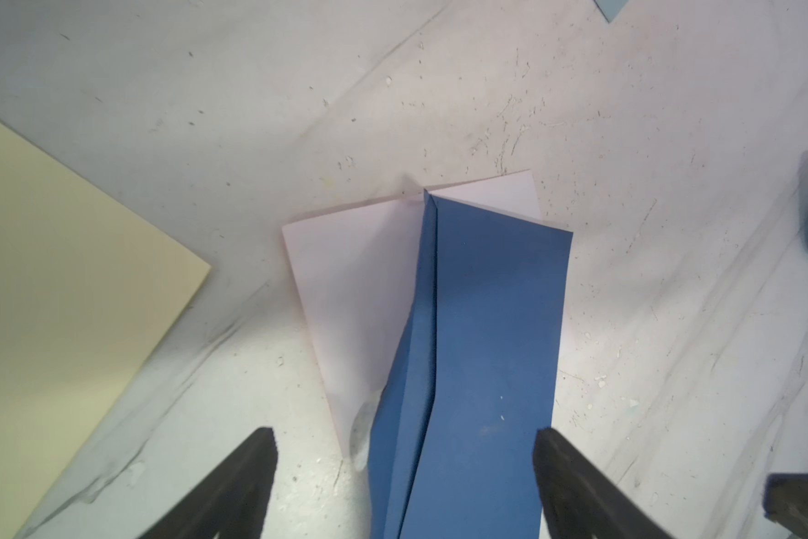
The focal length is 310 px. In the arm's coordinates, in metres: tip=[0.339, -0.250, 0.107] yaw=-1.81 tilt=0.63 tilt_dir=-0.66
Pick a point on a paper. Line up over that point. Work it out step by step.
Paper: pixel (88, 283)
Where the gripper would land: (365, 380)
Offset right in the picture: about -0.129 m
Offset up in the picture: about 0.050 m
Picture right, in the arm's axes = (cos(yaw), sin(yaw)) = (cos(-1.81), sin(-1.81)) = (-0.237, -0.972)
Picture up, in the arm's axes = (-sin(yaw), cos(yaw)) = (0.972, -0.237)
Move = offset right * picture right + offset up * picture up = -0.129 * (-0.237, -0.972) + 0.050 * (0.972, -0.237) = (0.079, 0.114) m
New position = tip + move = (0.339, -0.250) + (0.079, 0.114) = (0.418, -0.136) m
Length of the move = sqrt(0.079^2 + 0.114^2) = 0.139 m
Lined up already (within 0.02 m)? 0.139 >= 0.02, so no
